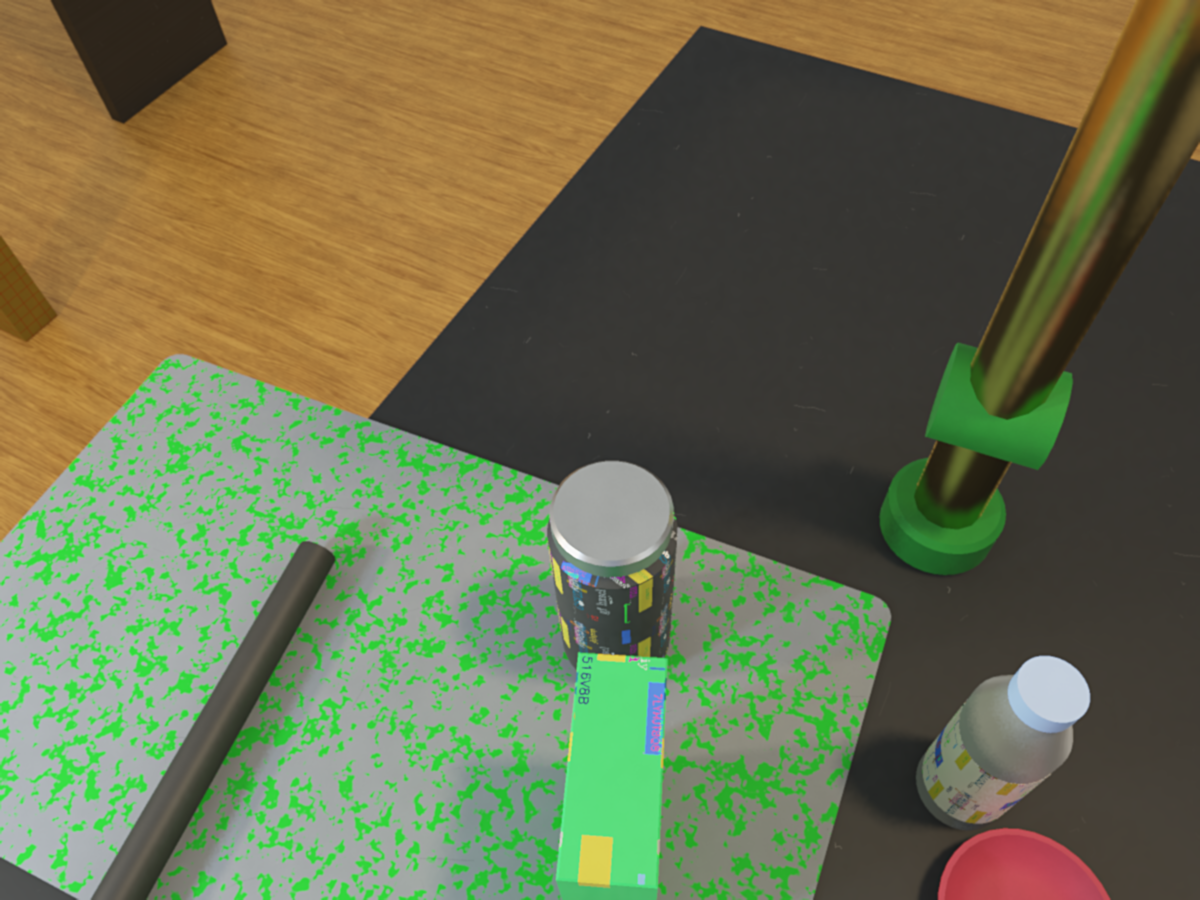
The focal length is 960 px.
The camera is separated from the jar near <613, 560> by 44.8 cm.
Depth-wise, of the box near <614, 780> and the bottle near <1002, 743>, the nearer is the box.
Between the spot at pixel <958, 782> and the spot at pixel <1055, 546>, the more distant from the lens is the spot at pixel <1055, 546>.
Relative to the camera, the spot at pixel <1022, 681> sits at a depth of 41.8 cm.
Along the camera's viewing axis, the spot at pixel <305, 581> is 59.2 cm out.
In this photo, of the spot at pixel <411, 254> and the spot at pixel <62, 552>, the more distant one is the spot at pixel <411, 254>.
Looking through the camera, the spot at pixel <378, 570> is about 62.1 cm away.
